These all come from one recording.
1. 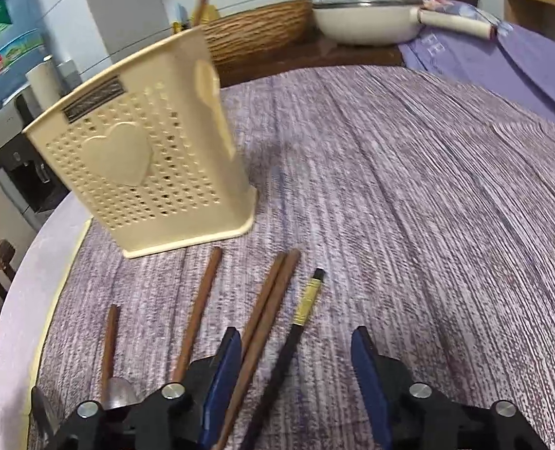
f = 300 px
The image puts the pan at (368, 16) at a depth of 51.5 centimeters.
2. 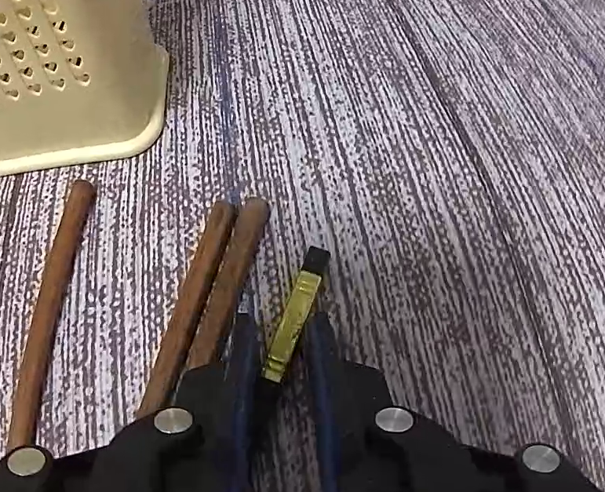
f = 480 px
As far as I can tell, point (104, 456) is 6.7 centimeters from the camera.
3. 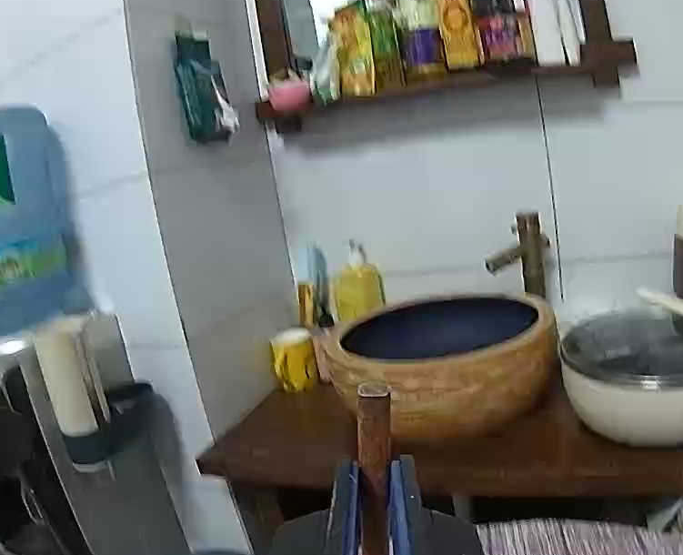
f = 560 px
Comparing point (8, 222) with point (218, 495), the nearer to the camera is point (8, 222).
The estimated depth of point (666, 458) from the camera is 63.2 centimeters.
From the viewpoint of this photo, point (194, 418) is 97.5 centimeters away.
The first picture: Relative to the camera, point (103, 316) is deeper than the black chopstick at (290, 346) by 5.7 centimeters.
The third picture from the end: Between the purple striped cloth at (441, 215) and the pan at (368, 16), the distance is 55.9 centimeters.
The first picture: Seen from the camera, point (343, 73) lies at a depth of 46.8 centimeters.
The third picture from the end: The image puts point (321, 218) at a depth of 22.4 centimeters.
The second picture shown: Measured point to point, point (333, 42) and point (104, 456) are 17.7 centimeters apart.
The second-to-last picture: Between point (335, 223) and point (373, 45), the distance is 8.8 centimeters.
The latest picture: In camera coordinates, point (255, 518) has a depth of 101.8 centimeters.
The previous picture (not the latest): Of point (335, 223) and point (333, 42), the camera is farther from point (333, 42).
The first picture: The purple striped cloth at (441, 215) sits 19.6 centimeters from the camera.
